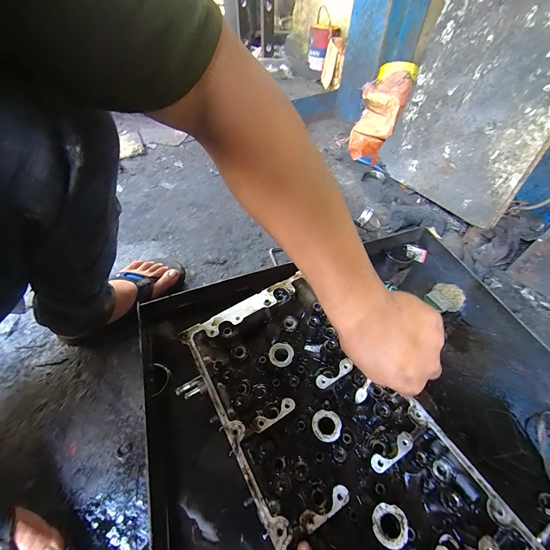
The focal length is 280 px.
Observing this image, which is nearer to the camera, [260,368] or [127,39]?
[127,39]

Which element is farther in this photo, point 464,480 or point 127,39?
point 464,480

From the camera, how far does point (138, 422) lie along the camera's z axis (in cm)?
45.9

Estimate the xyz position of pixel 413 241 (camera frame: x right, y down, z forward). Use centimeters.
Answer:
(35.8, -8.6, 71.7)

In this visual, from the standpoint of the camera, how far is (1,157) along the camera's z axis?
211 millimetres

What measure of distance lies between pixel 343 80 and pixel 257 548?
5.060ft

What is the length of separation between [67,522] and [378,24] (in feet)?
4.702

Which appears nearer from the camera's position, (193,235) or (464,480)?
(464,480)

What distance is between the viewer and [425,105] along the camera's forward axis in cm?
82.9

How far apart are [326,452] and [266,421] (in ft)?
0.298

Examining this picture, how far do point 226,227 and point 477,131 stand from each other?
0.667 meters

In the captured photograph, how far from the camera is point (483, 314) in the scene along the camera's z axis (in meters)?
0.585

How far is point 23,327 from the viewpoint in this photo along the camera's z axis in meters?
0.557

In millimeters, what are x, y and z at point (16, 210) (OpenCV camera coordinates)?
(-218, -54, 234)

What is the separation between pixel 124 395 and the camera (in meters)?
0.482

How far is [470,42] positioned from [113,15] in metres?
0.907

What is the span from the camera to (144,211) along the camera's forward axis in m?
0.794

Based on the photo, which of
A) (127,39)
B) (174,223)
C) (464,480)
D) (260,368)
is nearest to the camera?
(127,39)

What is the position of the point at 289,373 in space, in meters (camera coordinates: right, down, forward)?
(0.021, 0.147, 0.413)

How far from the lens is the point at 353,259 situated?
22.9 cm

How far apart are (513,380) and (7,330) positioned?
0.981m

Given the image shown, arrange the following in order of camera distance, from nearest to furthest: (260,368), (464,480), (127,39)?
(127,39) < (464,480) < (260,368)

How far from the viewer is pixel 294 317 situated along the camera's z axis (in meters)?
0.473
